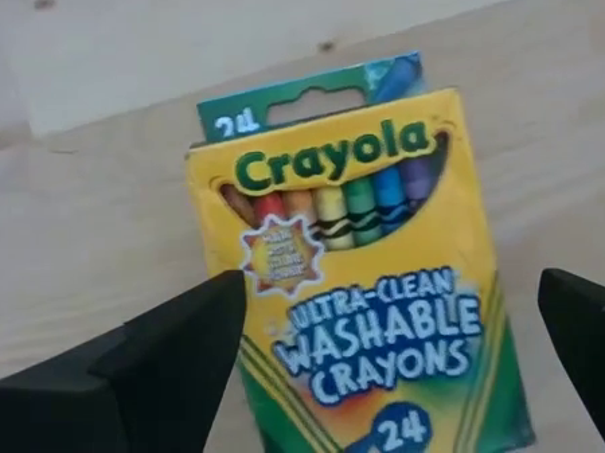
In the left-right direction, the crayon box at pixel (x=354, y=278) is displaced from the claw by 10 mm to the left.
Looking through the wrist camera, the vertical separation between the gripper's forward line and the crayon box at pixel (x=354, y=278) is 3 mm up.
